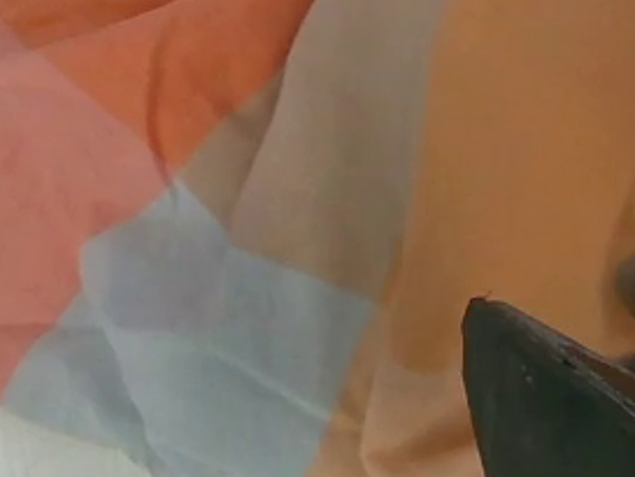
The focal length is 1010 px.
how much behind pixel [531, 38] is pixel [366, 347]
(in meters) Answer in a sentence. The distance from the camera to pixel [366, 347] minus the distance to pixel [531, 38] comes out to 0.036 metres.
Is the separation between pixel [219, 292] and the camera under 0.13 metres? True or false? false
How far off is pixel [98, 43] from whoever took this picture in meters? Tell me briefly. Measured from the camera, pixel [98, 43] is 0.273 metres away.
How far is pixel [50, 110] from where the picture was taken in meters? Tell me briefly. The picture puts pixel [50, 110] at a depth of 0.274 metres.
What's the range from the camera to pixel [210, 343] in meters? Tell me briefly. Pixel [210, 343] has a depth from the camera of 0.251 metres.
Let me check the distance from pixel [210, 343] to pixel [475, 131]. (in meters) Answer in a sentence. The vector from pixel [210, 343] to pixel [475, 131] has a length of 0.083 metres.
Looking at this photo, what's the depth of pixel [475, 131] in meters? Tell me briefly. Looking through the camera, pixel [475, 131] is about 0.220 metres away.
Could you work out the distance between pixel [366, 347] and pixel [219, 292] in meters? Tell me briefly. The distance separating pixel [366, 347] and pixel [219, 292] is roughly 0.039 metres.
